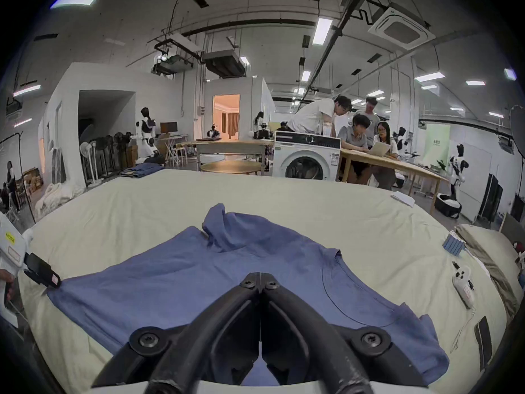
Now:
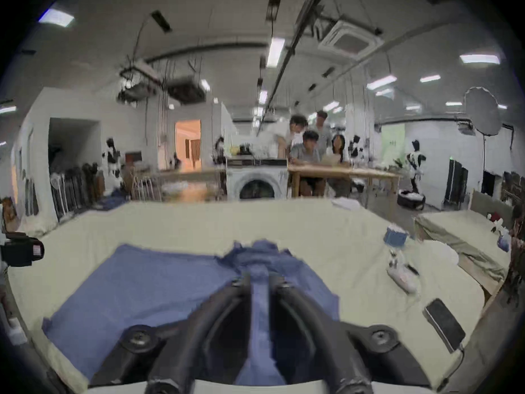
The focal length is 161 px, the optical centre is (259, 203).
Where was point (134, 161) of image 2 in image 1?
[170, 131]
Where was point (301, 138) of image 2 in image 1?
[351, 122]
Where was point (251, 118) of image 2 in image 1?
[291, 97]
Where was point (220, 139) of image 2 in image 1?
[260, 114]
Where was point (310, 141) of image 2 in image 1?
[360, 126]
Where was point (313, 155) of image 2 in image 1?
[361, 141]
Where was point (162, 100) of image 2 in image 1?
[199, 73]
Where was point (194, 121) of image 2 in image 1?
[233, 95]
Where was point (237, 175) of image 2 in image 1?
[285, 151]
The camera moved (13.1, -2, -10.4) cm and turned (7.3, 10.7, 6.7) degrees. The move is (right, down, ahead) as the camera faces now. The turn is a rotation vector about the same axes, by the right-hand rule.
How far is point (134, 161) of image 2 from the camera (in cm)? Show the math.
Same point in image 1: (170, 131)
Lens distortion: too large to triangulate
Estimated depth ≈ 420.3 cm
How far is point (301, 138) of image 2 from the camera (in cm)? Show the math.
Same point in image 1: (351, 122)
Lens distortion: too large to triangulate
Estimated depth ≈ 222.4 cm
